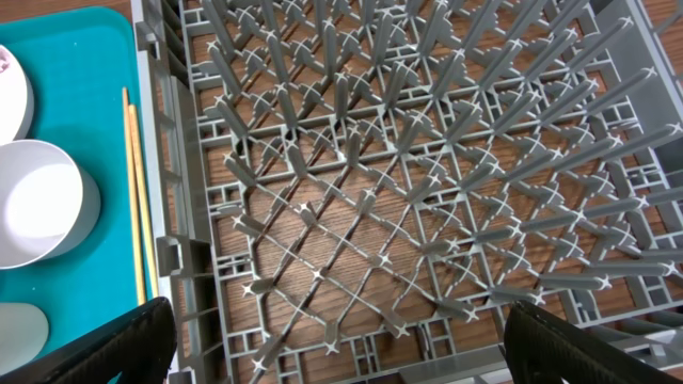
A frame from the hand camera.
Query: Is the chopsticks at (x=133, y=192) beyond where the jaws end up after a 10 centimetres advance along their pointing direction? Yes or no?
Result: yes
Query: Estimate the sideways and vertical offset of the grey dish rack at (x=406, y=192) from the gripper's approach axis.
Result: right 6.7 centimetres and down 7.6 centimetres
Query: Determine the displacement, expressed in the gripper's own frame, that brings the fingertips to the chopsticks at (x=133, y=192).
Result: left 21.6 centimetres, down 8.0 centimetres and forward 25.3 centimetres
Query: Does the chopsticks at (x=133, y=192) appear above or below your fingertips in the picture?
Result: above
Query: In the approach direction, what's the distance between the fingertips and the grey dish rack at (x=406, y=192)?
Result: 24.8 centimetres
